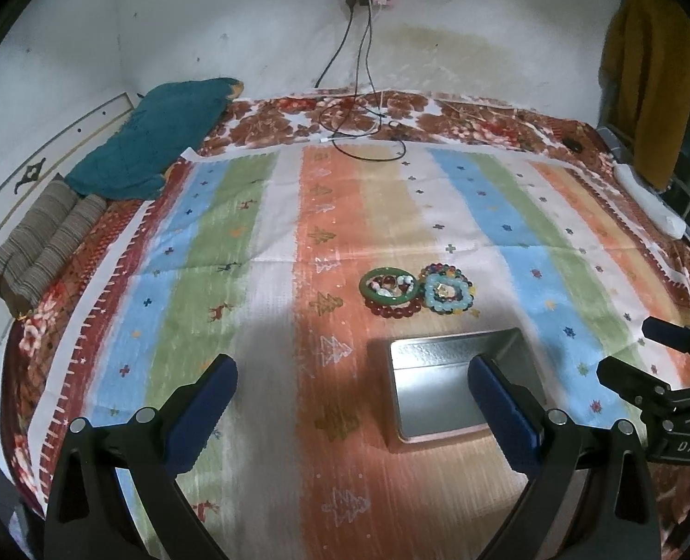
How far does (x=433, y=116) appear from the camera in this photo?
79.5 centimetres

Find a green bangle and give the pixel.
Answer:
(390,287)

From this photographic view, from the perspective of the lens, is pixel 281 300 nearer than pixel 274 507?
No

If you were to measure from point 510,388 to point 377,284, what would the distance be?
28.6cm

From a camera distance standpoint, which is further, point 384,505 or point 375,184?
point 375,184

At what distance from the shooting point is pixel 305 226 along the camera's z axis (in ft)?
1.479

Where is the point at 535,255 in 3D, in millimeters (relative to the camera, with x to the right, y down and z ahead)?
(327, -42, 407)

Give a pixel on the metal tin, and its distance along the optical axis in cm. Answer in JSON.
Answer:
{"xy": [440, 390], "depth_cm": 26.9}

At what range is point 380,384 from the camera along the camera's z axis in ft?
0.915

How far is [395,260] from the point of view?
401mm

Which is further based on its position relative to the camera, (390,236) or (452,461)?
(390,236)

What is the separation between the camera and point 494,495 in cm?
18.5

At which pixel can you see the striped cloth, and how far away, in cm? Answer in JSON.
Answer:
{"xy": [237, 233], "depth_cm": 44.4}

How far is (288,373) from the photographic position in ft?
0.931

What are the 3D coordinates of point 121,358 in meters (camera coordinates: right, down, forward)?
(-0.299, 0.104, 0.282)

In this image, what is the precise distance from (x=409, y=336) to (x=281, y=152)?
55.0cm

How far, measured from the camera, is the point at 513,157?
68.5cm

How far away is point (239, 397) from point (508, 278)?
1.284 ft

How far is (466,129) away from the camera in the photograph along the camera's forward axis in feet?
2.538

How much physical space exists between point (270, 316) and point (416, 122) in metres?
0.765
